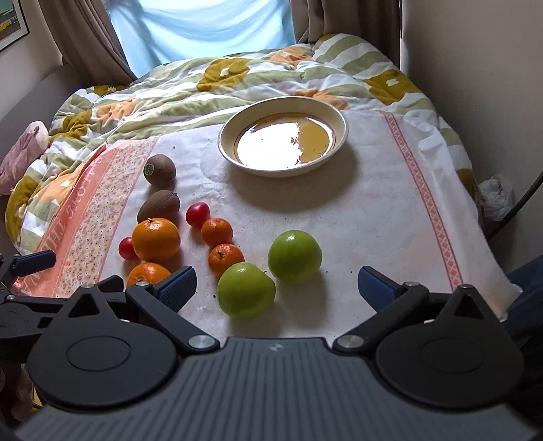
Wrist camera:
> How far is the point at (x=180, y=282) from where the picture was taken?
11.3cm
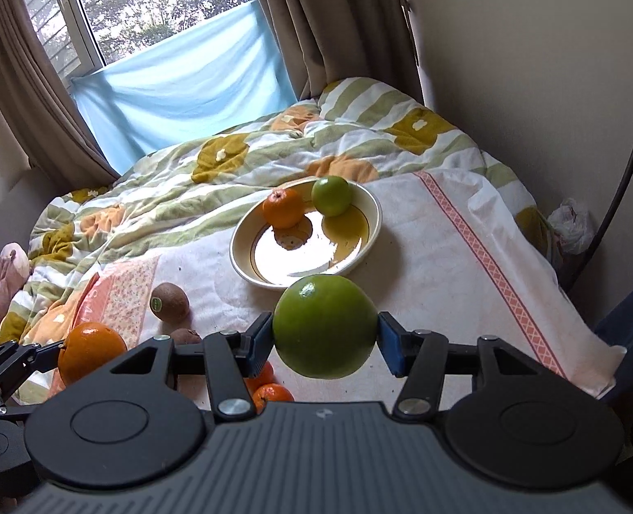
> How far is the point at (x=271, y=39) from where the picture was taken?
121.8cm
